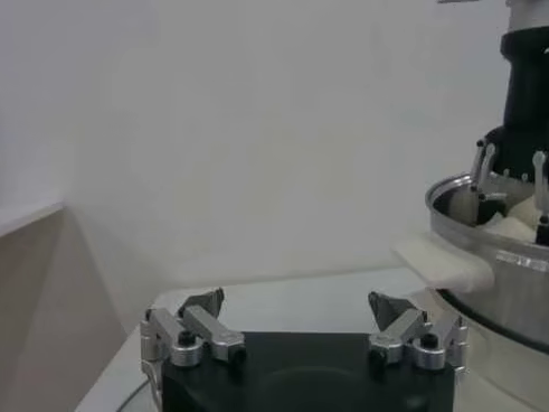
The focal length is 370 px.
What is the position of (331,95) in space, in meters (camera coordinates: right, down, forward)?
(0.098, -0.187, 0.629)

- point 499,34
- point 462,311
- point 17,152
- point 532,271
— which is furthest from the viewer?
point 17,152

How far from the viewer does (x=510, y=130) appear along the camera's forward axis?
1.059ft

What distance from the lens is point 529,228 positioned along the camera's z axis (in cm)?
30.5

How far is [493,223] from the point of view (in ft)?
1.13

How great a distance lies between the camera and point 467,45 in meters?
0.59

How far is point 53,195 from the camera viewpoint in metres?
0.73

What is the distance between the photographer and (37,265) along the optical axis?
2.509 feet

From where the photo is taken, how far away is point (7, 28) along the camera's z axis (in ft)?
2.18

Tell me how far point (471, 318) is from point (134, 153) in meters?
0.61

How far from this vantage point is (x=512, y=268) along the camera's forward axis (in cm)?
23.7

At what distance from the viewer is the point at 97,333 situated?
0.79 metres

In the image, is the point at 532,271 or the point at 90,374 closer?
the point at 532,271

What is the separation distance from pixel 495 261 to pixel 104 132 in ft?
2.18

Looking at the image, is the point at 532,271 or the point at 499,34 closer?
the point at 532,271

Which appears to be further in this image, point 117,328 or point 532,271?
point 117,328

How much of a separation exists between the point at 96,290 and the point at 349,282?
20.23 inches

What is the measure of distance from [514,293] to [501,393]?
91 millimetres

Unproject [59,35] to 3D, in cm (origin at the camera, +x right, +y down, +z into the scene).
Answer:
(-37.8, -30.0, 65.7)

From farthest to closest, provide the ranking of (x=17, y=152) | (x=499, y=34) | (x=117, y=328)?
(x=117, y=328)
(x=17, y=152)
(x=499, y=34)

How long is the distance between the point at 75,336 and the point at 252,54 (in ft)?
2.25

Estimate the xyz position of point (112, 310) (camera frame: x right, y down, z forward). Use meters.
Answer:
(-0.338, 0.218, 0.770)

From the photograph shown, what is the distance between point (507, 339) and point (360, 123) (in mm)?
451
